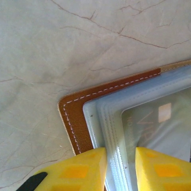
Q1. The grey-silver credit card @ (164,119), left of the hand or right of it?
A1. right

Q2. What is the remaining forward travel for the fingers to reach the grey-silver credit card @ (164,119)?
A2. 0.8 cm

